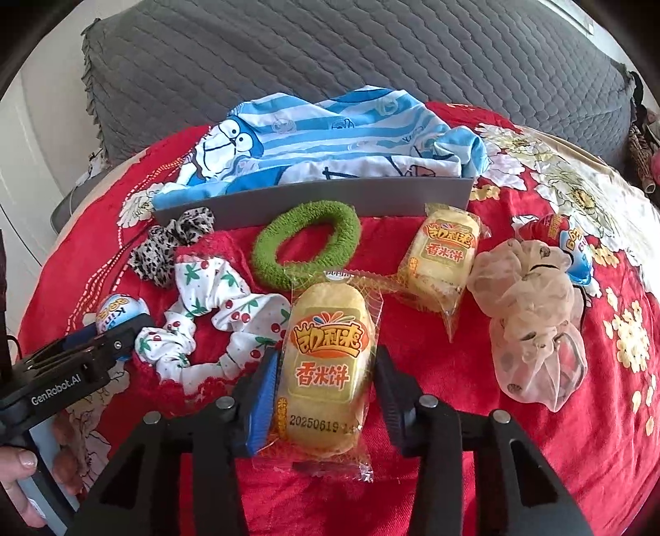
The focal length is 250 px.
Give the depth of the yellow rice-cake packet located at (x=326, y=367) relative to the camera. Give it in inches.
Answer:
The camera is 3.9 inches from the yellow rice-cake packet located at (x=326, y=367).
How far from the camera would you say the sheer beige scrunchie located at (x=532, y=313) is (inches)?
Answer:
The sheer beige scrunchie located at (x=532, y=313) sits about 3.3 inches away.
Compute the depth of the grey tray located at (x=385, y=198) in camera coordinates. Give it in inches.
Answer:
Somewhere near 7.3 inches.
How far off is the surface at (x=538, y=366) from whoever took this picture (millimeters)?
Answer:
Roughly 80 millimeters from the viewpoint.
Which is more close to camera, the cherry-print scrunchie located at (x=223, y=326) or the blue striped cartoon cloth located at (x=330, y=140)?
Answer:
That's the cherry-print scrunchie.
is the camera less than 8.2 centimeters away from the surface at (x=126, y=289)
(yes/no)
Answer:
no
